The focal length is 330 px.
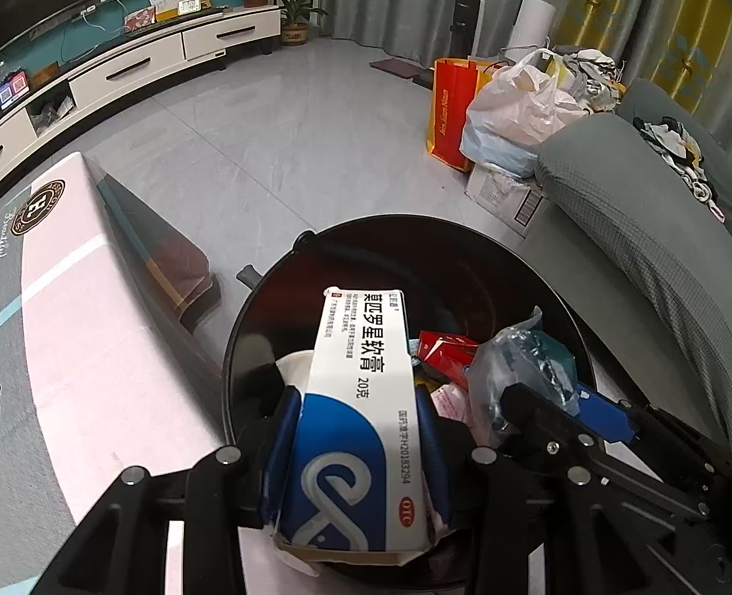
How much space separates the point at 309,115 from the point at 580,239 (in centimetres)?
102.6

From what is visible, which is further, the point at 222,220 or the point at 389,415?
the point at 222,220

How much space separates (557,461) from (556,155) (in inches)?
21.37

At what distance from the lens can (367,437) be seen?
96 millimetres

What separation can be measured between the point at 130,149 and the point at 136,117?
33.2 centimetres

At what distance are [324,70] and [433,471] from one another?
1.84 metres

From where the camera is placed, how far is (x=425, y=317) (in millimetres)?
280

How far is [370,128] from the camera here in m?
1.08

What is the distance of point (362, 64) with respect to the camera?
1523 mm

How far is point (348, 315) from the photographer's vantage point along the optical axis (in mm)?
149

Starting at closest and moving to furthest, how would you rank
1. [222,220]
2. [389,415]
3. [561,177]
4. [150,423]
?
[389,415] → [150,423] → [561,177] → [222,220]

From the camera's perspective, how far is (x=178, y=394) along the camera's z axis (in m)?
0.14

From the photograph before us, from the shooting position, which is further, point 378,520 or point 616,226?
point 616,226

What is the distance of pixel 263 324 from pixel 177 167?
1.00 m

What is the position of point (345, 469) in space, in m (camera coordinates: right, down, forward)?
(-0.006, 0.051, 0.087)

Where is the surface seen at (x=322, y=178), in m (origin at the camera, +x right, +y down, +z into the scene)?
(-0.121, -0.338, 0.886)

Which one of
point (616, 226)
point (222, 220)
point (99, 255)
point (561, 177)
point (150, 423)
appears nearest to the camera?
point (150, 423)

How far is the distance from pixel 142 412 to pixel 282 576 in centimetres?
11.0

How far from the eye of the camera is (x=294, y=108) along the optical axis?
112.4 centimetres

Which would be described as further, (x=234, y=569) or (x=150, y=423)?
(x=150, y=423)

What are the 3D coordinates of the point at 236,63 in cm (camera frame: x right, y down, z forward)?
(-73.0, -136.9, 143.1)

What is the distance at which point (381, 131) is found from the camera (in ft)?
3.53

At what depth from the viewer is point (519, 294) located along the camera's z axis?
0.746ft
